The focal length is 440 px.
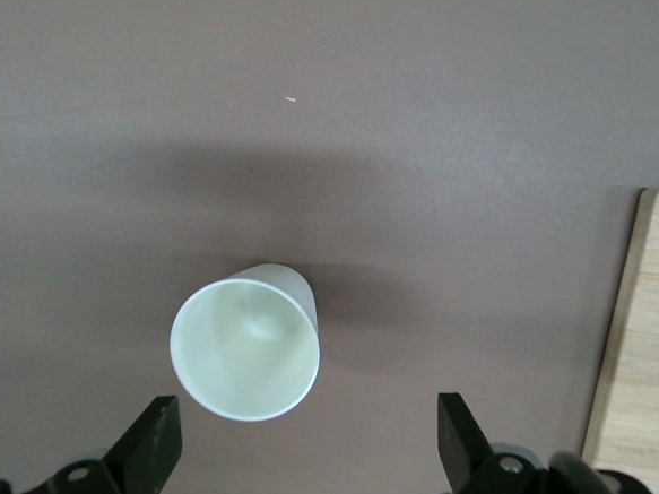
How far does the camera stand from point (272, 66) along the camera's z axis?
0.893 feet

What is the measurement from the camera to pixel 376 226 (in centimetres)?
28.6

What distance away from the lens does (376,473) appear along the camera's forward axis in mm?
316

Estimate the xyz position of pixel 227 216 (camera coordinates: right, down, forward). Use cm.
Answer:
(-6.7, -2.0, 29.1)

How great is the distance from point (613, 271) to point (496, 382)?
0.106 m

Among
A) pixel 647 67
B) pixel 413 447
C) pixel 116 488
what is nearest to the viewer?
pixel 116 488

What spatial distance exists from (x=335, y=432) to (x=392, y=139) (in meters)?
0.207

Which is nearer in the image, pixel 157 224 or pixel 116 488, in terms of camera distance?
pixel 116 488

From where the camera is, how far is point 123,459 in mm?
115

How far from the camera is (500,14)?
0.259 m

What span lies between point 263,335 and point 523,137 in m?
0.213

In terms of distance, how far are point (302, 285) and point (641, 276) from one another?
0.692 feet

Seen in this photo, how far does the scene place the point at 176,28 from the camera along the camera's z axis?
0.892 feet

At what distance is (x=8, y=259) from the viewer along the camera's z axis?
1.002 ft

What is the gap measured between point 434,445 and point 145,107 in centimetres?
30.3

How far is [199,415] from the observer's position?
31.8 centimetres

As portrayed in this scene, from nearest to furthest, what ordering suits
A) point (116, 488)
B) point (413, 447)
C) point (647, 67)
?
point (116, 488), point (647, 67), point (413, 447)

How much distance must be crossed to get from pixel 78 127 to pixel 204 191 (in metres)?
0.092

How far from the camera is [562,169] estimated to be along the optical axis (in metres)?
0.272

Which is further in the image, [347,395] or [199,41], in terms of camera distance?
[347,395]

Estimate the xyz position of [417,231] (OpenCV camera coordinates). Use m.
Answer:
(0.058, -0.010, 0.285)

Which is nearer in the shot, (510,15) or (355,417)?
(510,15)

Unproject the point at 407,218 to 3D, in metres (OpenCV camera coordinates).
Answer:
(0.051, -0.018, 0.284)
